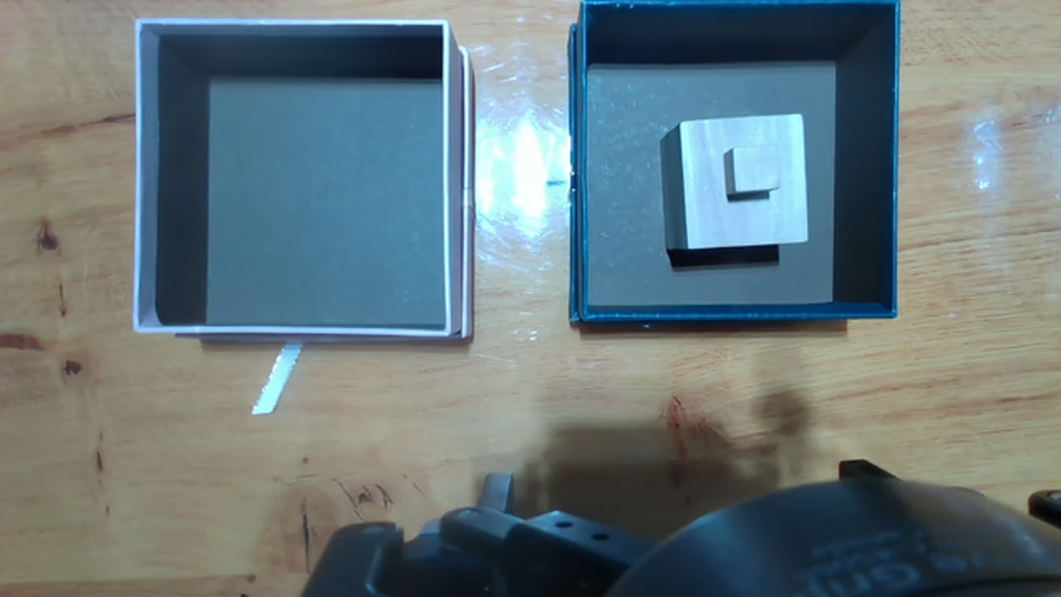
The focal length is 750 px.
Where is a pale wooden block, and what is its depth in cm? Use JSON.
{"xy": [735, 206], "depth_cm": 35.8}
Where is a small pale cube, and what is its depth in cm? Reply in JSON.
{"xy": [753, 173], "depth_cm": 33.9}
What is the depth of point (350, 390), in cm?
42.8
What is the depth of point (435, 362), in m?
0.428
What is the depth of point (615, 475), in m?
0.428
